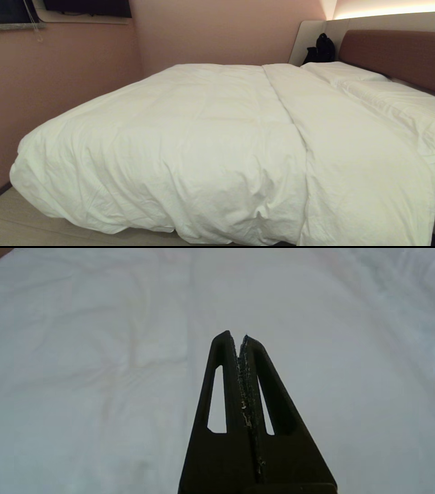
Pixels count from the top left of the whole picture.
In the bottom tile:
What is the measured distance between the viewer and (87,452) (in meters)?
0.492

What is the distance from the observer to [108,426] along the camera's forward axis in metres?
0.505

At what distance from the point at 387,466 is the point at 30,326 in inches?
36.37

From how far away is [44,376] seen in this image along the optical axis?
648 millimetres

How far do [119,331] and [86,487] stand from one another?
1.210ft

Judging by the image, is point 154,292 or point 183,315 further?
point 154,292

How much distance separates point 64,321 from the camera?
810 millimetres

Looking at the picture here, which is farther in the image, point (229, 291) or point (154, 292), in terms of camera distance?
point (154, 292)

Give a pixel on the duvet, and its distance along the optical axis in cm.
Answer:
(108, 353), 65.3 cm

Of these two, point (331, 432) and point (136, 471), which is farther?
point (136, 471)

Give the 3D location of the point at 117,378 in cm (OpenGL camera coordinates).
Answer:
(-20.1, -1.4, -58.6)

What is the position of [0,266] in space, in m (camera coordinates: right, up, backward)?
(-1.013, 0.489, -1.327)

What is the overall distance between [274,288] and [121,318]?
404 millimetres

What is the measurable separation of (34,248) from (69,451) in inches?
53.34

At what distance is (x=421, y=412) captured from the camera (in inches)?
14.67

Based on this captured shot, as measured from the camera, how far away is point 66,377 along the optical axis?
0.622 m

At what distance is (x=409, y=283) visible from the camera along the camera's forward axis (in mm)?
568

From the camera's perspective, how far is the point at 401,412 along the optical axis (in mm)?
375
